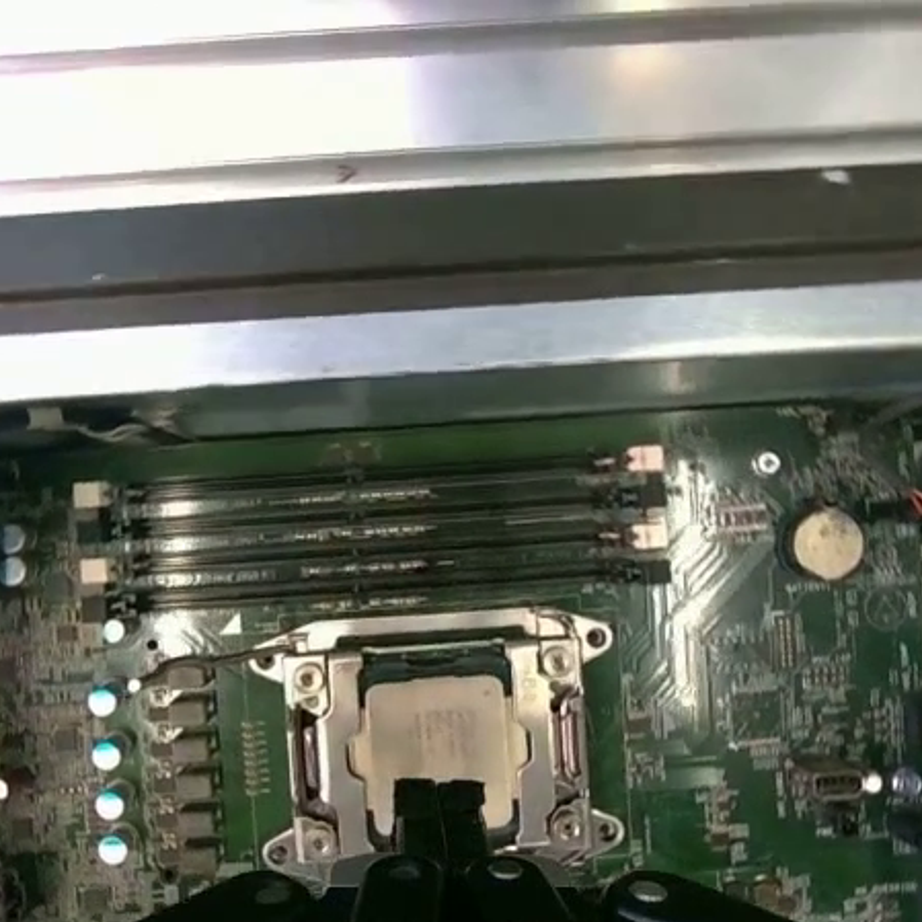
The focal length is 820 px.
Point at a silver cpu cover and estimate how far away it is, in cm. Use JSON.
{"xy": [477, 699], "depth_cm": 22.3}
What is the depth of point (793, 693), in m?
0.233
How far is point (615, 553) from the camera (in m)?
0.227
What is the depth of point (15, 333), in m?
0.082
